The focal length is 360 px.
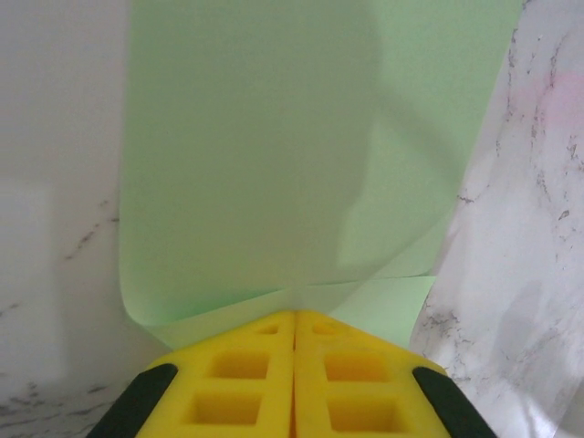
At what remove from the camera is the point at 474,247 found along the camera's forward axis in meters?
0.143

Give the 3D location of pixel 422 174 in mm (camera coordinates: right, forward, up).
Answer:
(39, 105, 13)

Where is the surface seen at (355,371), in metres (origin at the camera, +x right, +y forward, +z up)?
(0.013, 0.071, -0.031)

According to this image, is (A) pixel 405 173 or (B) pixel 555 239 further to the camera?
(B) pixel 555 239

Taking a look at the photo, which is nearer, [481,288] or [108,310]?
[108,310]

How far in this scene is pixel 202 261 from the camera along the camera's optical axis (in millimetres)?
70

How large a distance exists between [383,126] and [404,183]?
21 mm

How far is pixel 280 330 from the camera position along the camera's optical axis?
0.252 feet

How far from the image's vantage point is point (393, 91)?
8.7 centimetres

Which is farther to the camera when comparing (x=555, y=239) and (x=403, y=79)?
(x=555, y=239)

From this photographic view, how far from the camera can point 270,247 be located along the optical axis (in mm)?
80

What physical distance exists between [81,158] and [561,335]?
385 millimetres

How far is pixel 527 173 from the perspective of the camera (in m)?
0.151

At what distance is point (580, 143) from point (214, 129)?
19.7cm

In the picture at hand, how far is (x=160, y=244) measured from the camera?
0.064 m

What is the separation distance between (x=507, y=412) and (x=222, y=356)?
311mm

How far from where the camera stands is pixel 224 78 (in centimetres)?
6.1

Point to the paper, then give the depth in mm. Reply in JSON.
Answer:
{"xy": [274, 137], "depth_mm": 71}
